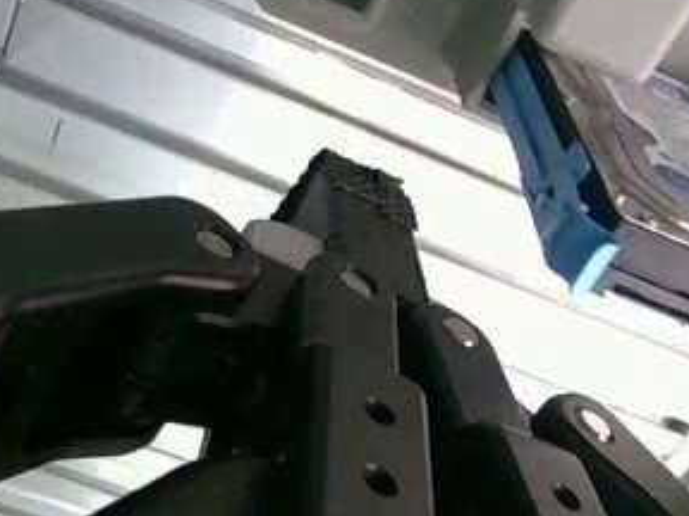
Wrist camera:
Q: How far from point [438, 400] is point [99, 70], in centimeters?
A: 28
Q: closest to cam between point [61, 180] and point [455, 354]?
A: point [455, 354]
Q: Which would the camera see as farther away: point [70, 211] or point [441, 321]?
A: point [441, 321]
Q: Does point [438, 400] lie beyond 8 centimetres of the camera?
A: Yes.
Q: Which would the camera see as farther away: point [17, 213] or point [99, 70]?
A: point [99, 70]
